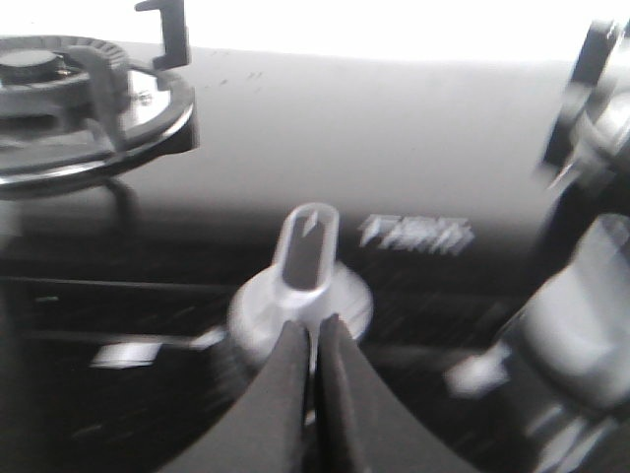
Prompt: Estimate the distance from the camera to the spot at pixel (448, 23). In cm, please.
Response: 54.6 centimetres

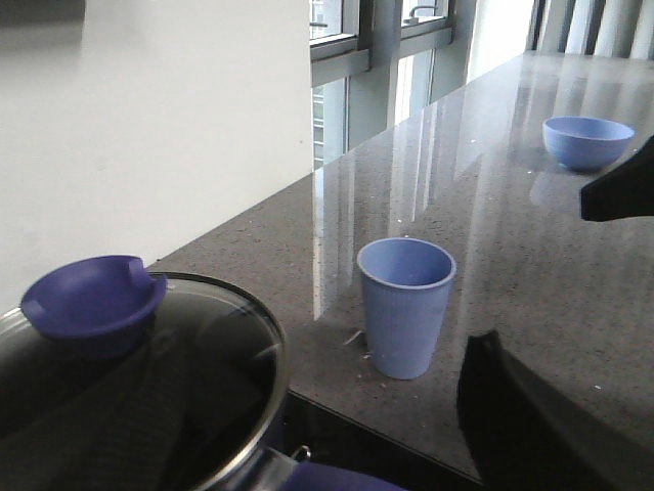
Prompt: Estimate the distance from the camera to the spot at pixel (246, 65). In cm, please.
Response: 69.1 centimetres

